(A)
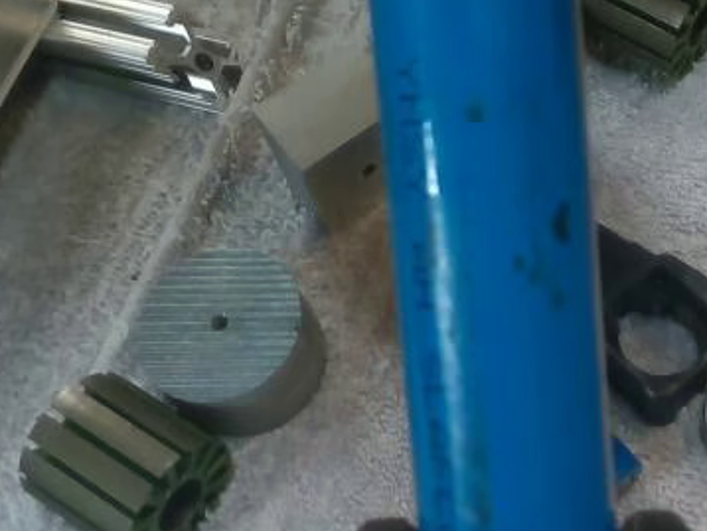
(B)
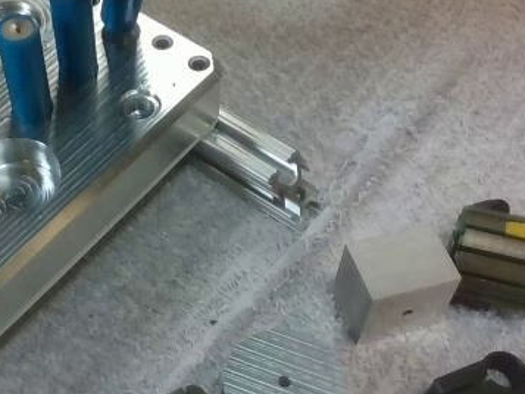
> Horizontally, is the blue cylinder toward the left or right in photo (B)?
Left
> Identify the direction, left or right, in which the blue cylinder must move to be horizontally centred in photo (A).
Left
